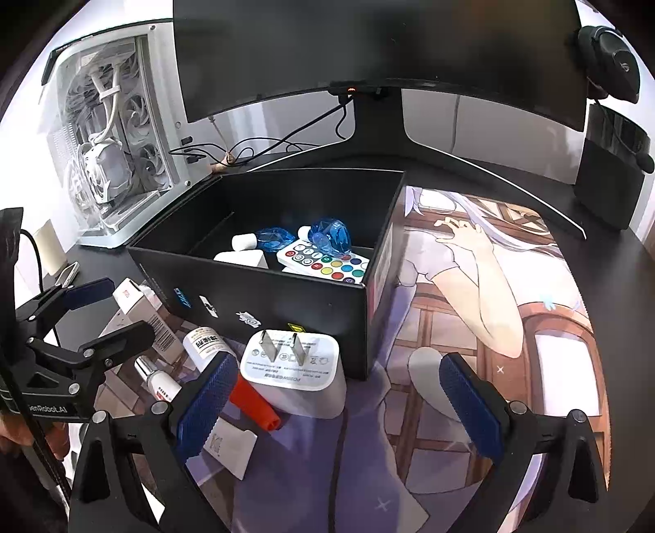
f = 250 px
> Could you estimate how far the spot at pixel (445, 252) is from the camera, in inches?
8.0 in from the camera.
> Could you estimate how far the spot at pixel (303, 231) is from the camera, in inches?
8.3 in from the camera.
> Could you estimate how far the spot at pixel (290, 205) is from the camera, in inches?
8.1 in from the camera.
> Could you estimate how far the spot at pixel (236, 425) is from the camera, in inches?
4.6 in from the camera.
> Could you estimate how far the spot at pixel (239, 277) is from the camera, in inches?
4.0 in from the camera.
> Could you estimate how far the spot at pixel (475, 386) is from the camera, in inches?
3.1 in from the camera.
